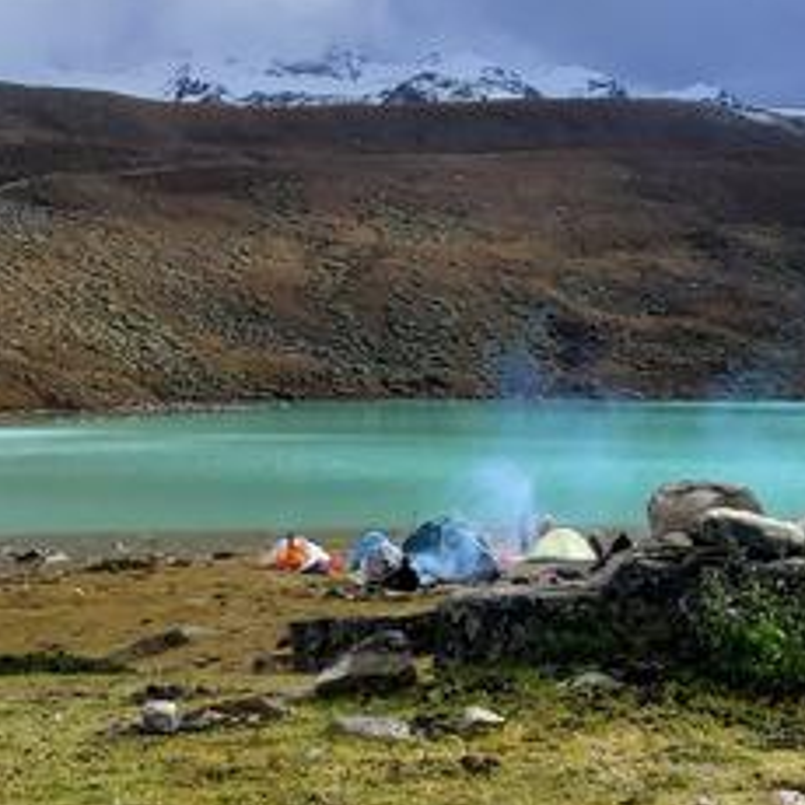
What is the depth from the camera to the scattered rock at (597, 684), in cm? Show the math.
Opposite edges: (563, 684), (624, 686)
Actual size across the view ≈ 37.2 cm
Apparent size = √((624 - 563)² + (686 - 684)²) = 61 px
Focal length ≈ 1750 px
Depth = focal length × actual size / apparent size = 1750 × 37.2 / 61 = 1067.2 cm
